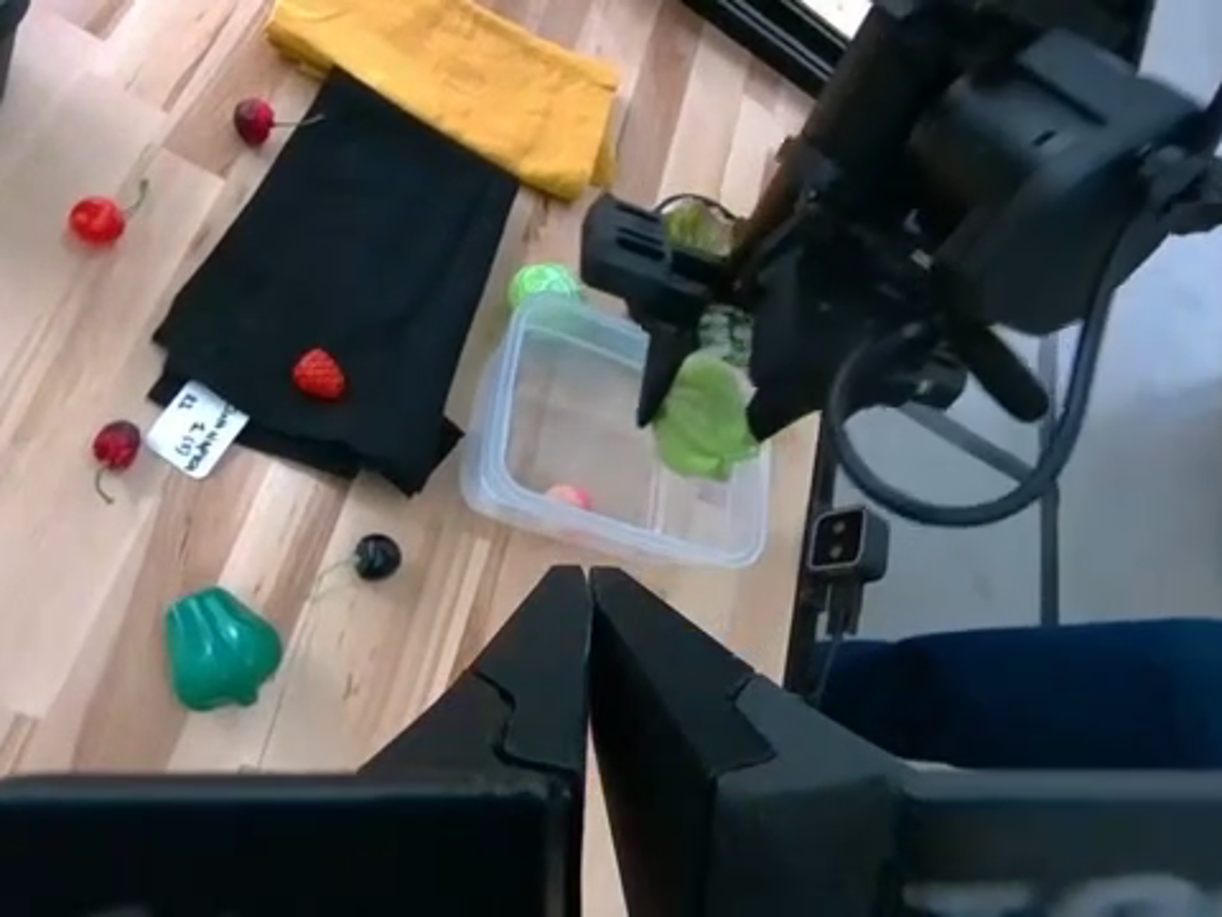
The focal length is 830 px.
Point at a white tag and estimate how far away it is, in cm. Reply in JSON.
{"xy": [194, 431], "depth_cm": 42.5}
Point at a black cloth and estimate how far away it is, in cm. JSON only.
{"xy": [347, 268], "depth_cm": 48.5}
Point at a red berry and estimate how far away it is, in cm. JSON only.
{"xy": [319, 378], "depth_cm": 44.5}
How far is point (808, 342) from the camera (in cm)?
33.5
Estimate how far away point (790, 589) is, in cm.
58.2
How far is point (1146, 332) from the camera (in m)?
2.657
